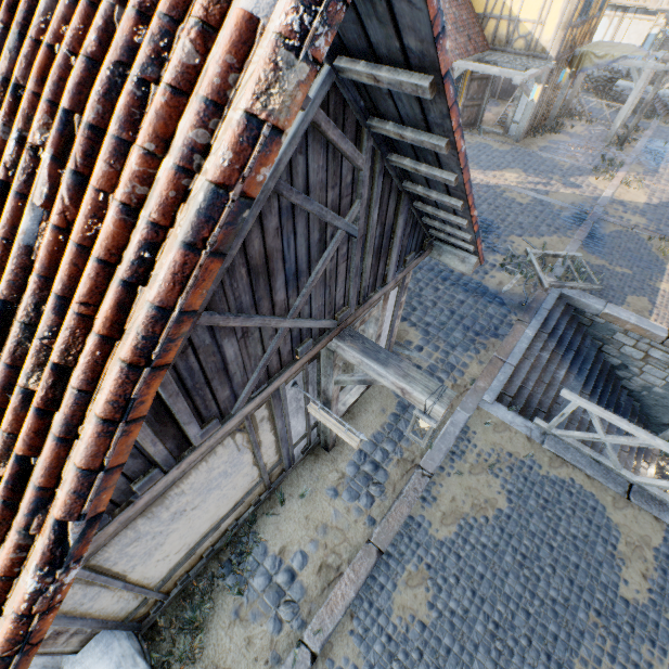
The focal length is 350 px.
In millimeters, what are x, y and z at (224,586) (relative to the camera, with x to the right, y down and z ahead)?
(-1465, 3370, 4604)

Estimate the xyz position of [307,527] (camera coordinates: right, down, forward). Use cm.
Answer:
(-40, 289, 515)

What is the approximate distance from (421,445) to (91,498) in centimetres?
340

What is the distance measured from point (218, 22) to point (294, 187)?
106 cm

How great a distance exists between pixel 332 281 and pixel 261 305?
85cm

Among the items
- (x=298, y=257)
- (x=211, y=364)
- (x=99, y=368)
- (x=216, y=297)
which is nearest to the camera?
(x=99, y=368)

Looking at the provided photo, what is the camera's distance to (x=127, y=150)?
1304 mm

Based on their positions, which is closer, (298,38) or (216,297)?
(298,38)

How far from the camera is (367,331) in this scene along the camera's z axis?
18.5ft

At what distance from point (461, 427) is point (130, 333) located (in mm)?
6112

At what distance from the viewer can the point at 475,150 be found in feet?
49.9

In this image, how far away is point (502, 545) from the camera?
5073 millimetres

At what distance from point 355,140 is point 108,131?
1.61 meters

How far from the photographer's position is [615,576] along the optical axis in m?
4.86

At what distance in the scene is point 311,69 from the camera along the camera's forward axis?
1046 millimetres

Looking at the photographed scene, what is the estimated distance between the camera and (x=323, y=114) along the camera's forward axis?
2026 mm

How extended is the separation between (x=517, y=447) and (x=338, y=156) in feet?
19.3

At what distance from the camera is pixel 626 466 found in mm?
8559

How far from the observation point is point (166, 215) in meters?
1.15

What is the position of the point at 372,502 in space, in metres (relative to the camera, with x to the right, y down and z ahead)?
(0.60, 2.64, 5.42)

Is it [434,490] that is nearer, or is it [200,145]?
[200,145]

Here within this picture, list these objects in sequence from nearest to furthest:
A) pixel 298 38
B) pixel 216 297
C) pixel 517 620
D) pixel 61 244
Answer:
1. pixel 298 38
2. pixel 61 244
3. pixel 216 297
4. pixel 517 620

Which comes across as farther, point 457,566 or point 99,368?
point 457,566
